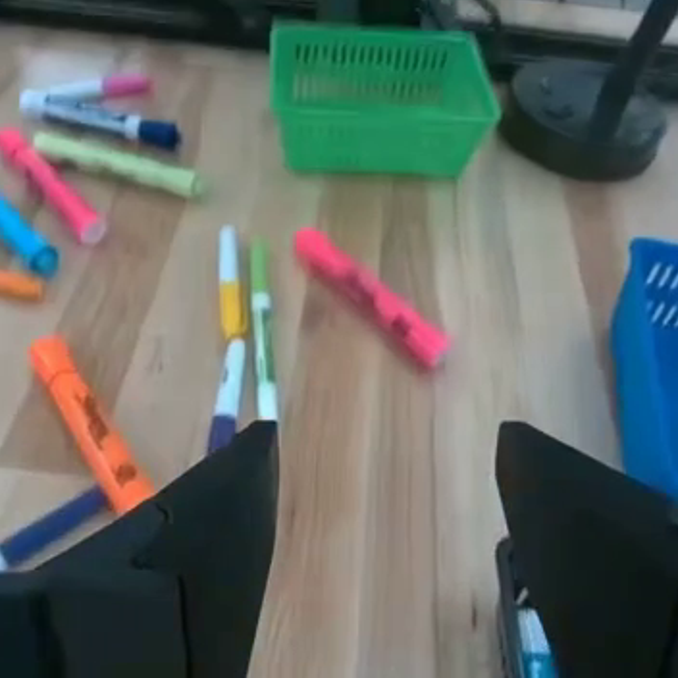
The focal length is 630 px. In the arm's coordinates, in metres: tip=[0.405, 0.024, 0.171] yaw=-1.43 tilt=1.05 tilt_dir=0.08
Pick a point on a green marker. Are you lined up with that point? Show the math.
Green marker: at (260, 299)
Spot straight below the gripper: (307, 668)
Error right in the image ≈ -0.032 m
Error up in the image ≈ 0.186 m
Image right, in the arm's axes = (cos(yaw), sin(yaw)) = (cos(-1.43), sin(-1.43)) = (0.140, -0.990)
Image up, in the arm's axes = (-sin(yaw), cos(yaw)) = (0.990, 0.140)
Move = error right × image right + error up × image up = -0.032 × (0.140, -0.990) + 0.186 × (0.990, 0.140) = (0.180, 0.058) m
New position = tip + move = (0.405, 0.024) + (0.180, 0.058) = (0.585, 0.082) m
Distance to move = √(0.180² + 0.058²) = 0.189 m
Lined up (within 0.02 m)? 0.189 ≥ 0.02, so no
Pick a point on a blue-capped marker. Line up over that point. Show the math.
Blue-capped marker: at (22, 237)
Spot straight below the gripper: (307, 668)
Error right in the image ≈ -0.175 m
Error up in the image ≈ 0.220 m
Image right, in the arm's axes = (cos(yaw), sin(yaw)) = (cos(-1.43), sin(-1.43)) = (0.140, -0.990)
Image up, in the arm's axes = (-sin(yaw), cos(yaw)) = (0.990, 0.140)
Move = error right × image right + error up × image up = -0.175 × (0.140, -0.990) + 0.220 × (0.990, 0.140) = (0.193, 0.204) m
New position = tip + move = (0.405, 0.024) + (0.193, 0.204) = (0.598, 0.228) m
Distance to move = √(0.193² + 0.204²) = 0.281 m
Lined up to begin with (within 0.02 m)? 0.281 ≥ 0.02, so no
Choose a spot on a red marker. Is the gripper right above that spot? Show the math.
Red marker: at (324, 260)
Spot straight below the gripper: (307, 668)
Error right in the image ≈ 0.004 m
Error up in the image ≈ 0.218 m
Image right, in the arm's axes = (cos(yaw), sin(yaw)) = (cos(-1.43), sin(-1.43)) = (0.140, -0.990)
Image up, in the arm's axes = (-sin(yaw), cos(yaw)) = (0.990, 0.140)
Move = error right × image right + error up × image up = 0.004 × (0.140, -0.990) + 0.218 × (0.990, 0.140) = (0.216, 0.027) m
New position = tip + move = (0.405, 0.024) + (0.216, 0.027) = (0.621, 0.051) m
Distance to move = √(0.216² + 0.027²) = 0.218 m
Lined up (within 0.02 m)? 0.218 ≥ 0.02, so no
